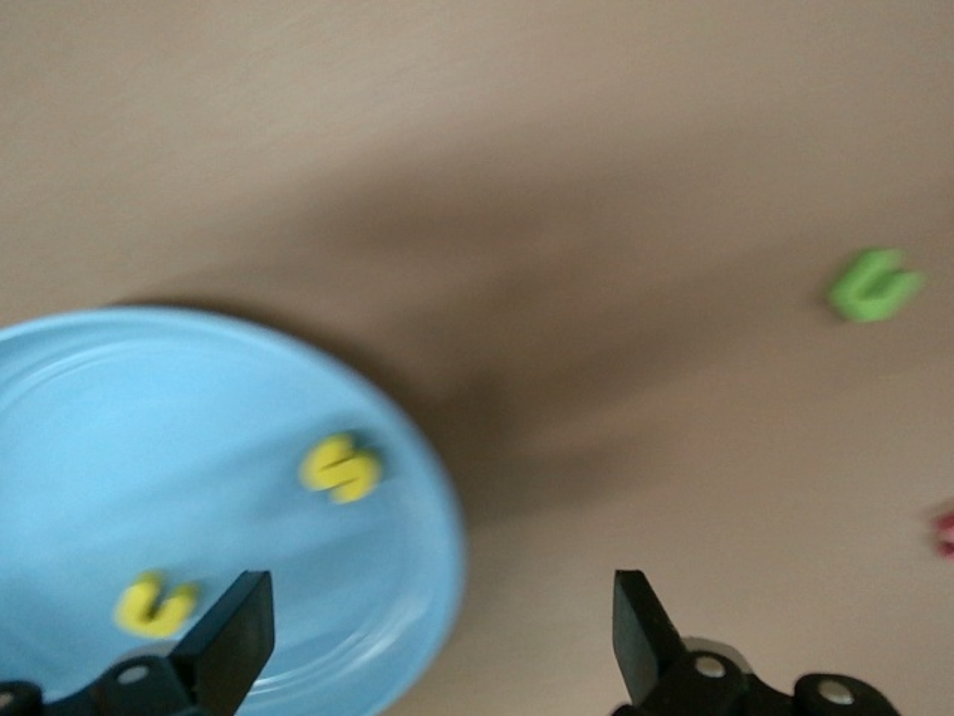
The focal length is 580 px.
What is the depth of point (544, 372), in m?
0.217
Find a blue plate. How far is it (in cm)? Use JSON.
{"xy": [88, 433], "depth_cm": 19.8}
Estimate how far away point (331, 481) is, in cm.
20.8
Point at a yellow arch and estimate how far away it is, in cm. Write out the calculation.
Location: (154, 601)
Endpoints: (123, 596), (190, 617)
Size in the image = √((190 − 123)² + (617 − 596)²) = 70 px
Real size ≈ 2.5 cm
Depth = focal length × real size ÷ size in the image = 580 × 2.5 ÷ 70 = 20.7 cm
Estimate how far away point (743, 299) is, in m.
0.217
